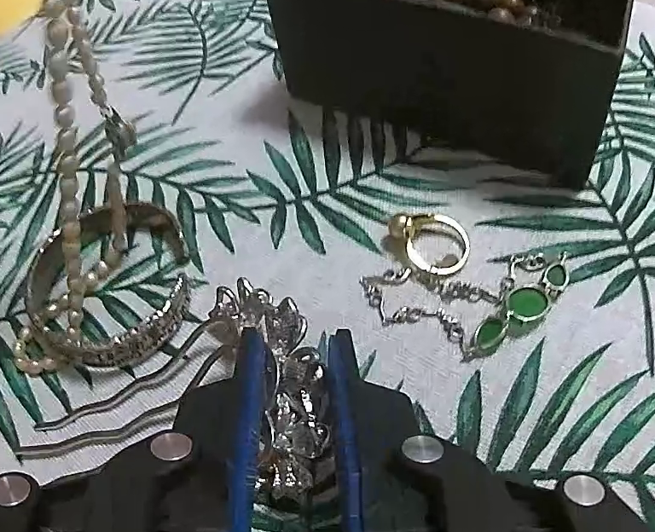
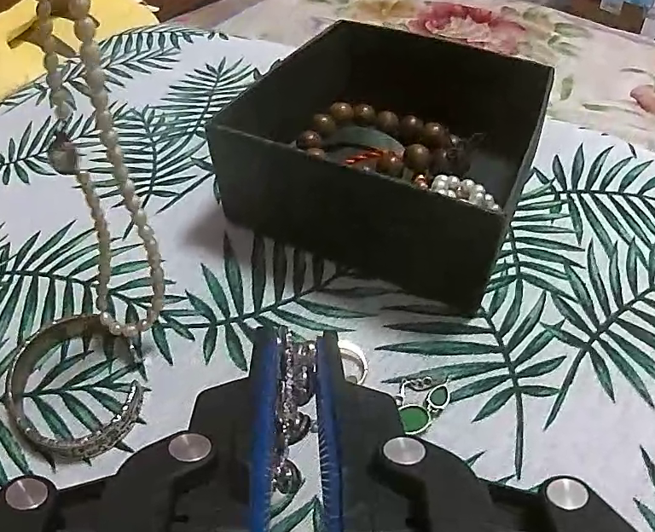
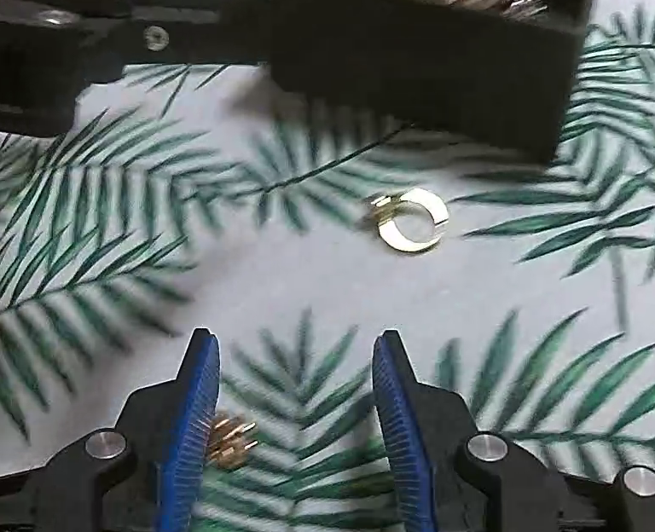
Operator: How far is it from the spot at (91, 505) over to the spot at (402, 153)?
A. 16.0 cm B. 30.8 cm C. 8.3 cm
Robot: A. 16.0 cm
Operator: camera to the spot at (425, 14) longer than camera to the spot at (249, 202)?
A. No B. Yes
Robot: A. No
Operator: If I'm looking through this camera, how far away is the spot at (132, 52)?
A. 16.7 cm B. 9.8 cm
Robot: B. 9.8 cm
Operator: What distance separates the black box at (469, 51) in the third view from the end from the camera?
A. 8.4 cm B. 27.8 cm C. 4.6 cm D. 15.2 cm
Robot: D. 15.2 cm
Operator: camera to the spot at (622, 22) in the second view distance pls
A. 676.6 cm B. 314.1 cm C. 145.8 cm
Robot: C. 145.8 cm
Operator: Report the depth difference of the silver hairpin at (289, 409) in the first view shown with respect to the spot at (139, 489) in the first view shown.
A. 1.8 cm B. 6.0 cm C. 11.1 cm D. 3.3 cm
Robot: B. 6.0 cm
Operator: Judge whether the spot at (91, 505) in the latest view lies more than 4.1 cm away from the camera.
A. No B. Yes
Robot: B. Yes
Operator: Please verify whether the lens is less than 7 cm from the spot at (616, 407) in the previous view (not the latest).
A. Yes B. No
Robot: B. No
